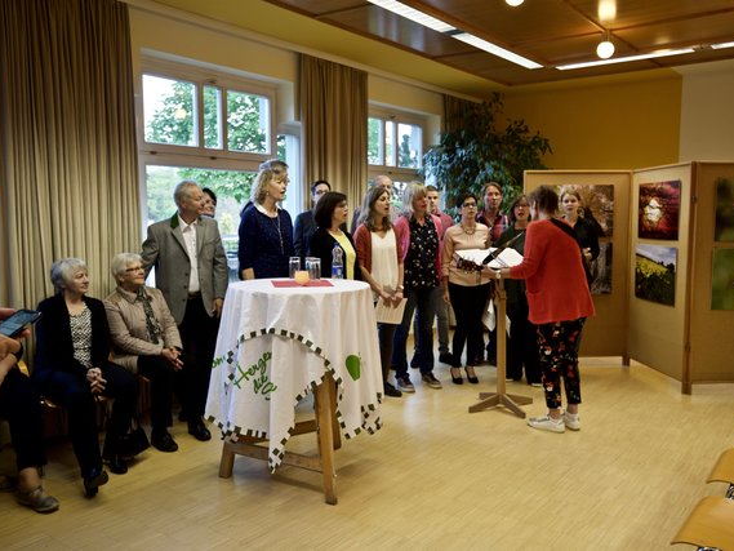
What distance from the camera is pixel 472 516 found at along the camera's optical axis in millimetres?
2853

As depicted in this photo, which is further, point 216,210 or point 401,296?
point 216,210

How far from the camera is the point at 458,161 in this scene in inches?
281

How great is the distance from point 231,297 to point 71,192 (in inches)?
65.9

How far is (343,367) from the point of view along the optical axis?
300cm

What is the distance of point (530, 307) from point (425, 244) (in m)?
1.16

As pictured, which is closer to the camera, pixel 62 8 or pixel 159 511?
pixel 159 511

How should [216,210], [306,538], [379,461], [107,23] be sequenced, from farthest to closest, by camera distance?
[216,210] > [107,23] > [379,461] > [306,538]

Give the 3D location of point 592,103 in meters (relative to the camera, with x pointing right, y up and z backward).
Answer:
(2.68, 2.04, -7.48)

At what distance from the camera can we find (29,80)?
3.79 metres

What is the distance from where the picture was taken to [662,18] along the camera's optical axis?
481 cm

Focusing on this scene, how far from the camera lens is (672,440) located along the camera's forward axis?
3.81 meters

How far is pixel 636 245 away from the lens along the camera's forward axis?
212 inches

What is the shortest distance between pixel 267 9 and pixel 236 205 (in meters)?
1.65

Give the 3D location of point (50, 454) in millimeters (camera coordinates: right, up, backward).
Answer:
(-1812, -1029, -3684)

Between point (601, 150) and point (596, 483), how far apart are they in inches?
206

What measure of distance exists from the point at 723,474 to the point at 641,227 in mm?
3509

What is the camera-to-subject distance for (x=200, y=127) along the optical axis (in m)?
5.12

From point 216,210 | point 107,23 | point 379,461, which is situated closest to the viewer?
point 379,461

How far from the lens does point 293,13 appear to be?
4725 mm

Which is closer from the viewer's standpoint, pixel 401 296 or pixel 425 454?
pixel 425 454

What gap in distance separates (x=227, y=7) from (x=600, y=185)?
3325 millimetres

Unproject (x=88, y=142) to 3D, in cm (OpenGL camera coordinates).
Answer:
(-177, 85, -408)
